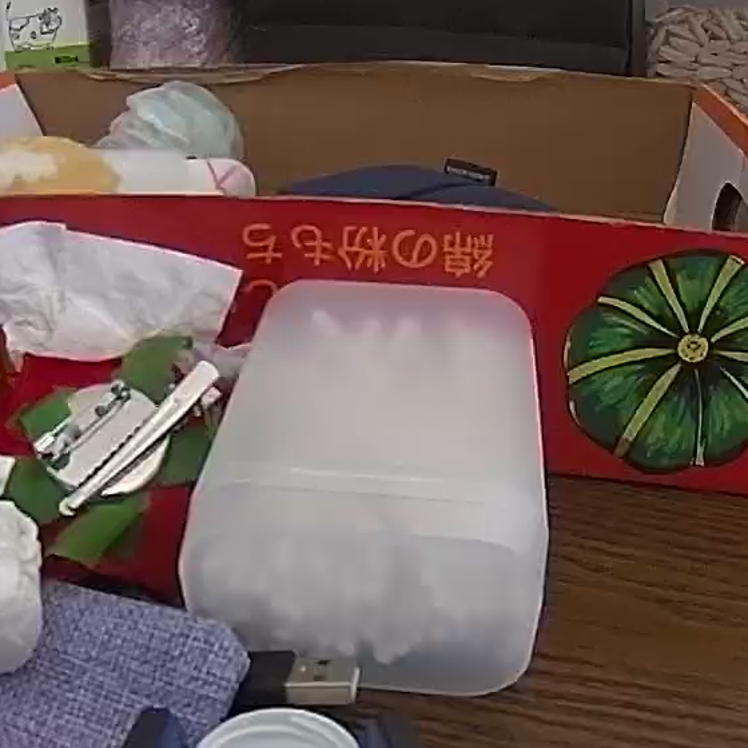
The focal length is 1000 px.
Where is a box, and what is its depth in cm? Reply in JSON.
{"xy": [689, 246], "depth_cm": 20.6}
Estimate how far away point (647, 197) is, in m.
0.41
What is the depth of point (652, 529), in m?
0.23
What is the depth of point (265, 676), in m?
0.18
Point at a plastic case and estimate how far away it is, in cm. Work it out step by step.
Position in the image: (371, 493)
Edges: (206, 464), (546, 502)
Size in the image = √((546 - 206)² + (502 - 464)²) = 342 px
True size ≈ 6.2 cm
Distance from the camera = focal length · true size / size in the image = 1000 · 6.2 / 342 = 18.1 cm
